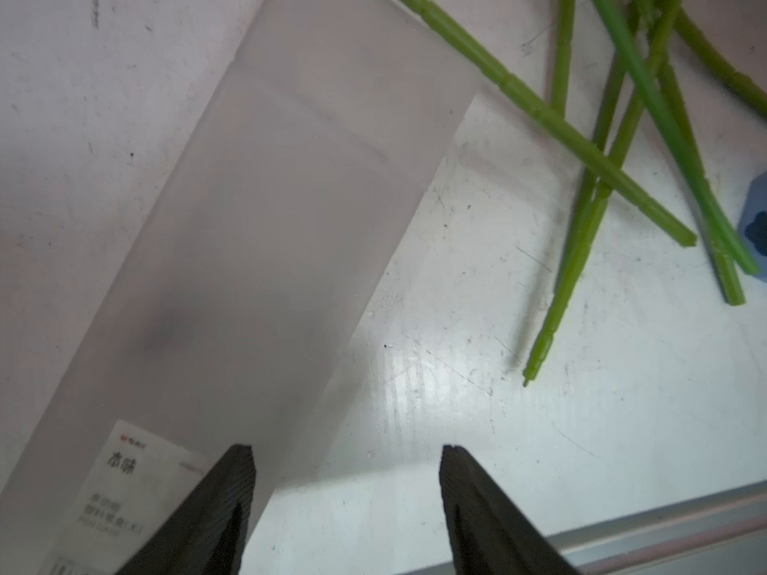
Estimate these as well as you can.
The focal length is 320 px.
- please estimate depth for the green stem near (529, 109)
1: 33.9 centimeters
2: 16.4 centimeters
3: 11.4 centimeters
4: 23.6 centimeters
- 3
- How far do I shift left or right to line up with the green stem near (529, 109)?
1: left: 6.6 centimeters
2: right: 6.6 centimeters
- 2
- To aim straight at the green stem near (529, 109), how far up or down in the end effector's frame should the gripper travel?
1: up: 8.8 centimeters
2: down: 8.8 centimeters
- 1
